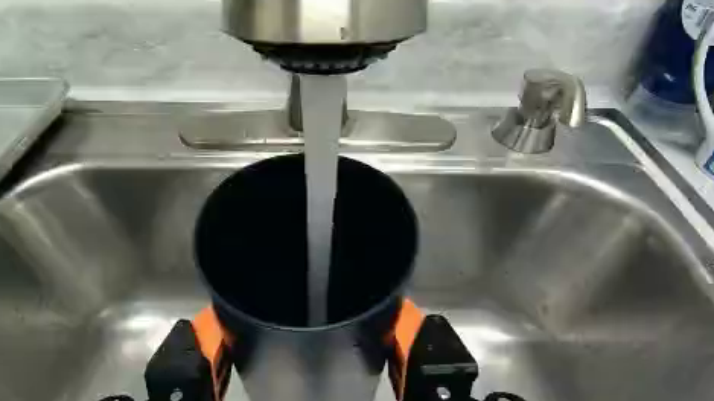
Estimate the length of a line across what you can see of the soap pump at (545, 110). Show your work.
Physical size: about 7.5 cm
Edges: (521, 153), (568, 73)
Apparent size = sqrt((568 - 521)^2 + (153 - 73)^2) = 93 px
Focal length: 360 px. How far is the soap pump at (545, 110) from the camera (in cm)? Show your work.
Depth = focal length * physical size / apparent size = 360 * 7.5 / 93 = 29.0 cm
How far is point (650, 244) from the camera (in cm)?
27.9
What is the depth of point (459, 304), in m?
0.420
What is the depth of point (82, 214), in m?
0.352
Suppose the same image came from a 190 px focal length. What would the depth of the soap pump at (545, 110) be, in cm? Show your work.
Depth = focal length * physical size / apparent size = 190 * 7.5 / 93 = 15.3 cm
